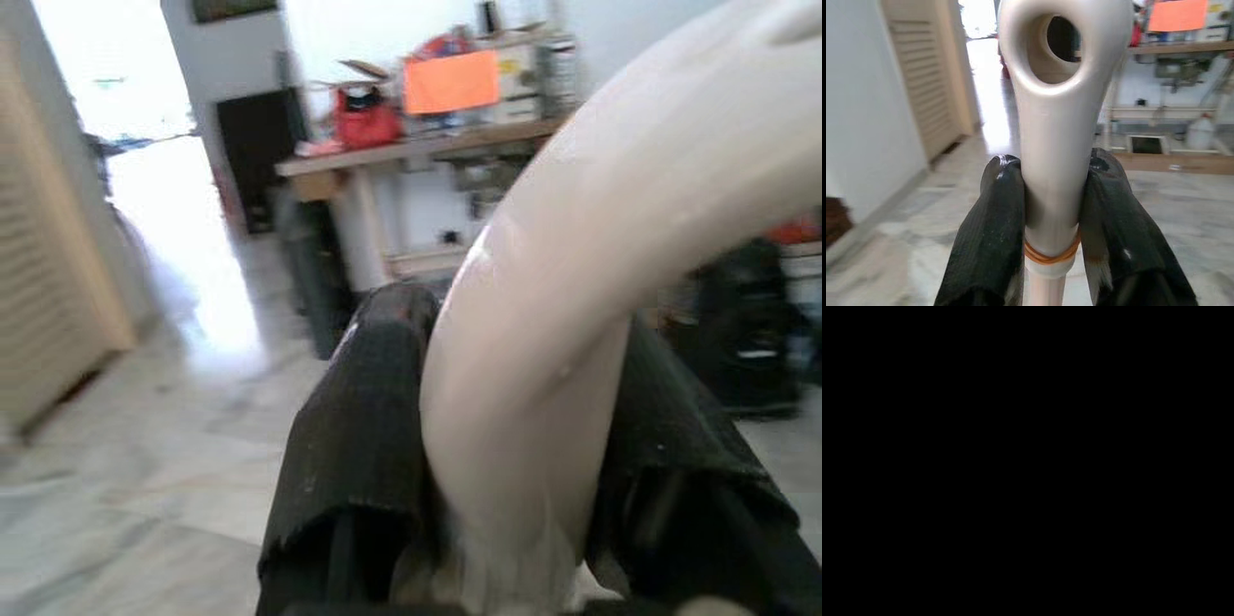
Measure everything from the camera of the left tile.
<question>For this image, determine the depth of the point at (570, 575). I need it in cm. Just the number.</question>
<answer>6.6</answer>
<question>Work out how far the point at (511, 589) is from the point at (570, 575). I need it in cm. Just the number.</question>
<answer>0.8</answer>
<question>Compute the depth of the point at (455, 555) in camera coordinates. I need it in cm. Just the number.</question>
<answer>6.2</answer>
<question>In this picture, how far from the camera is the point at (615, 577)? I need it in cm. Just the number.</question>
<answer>6.2</answer>
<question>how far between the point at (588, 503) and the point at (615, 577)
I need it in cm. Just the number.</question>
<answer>1.0</answer>
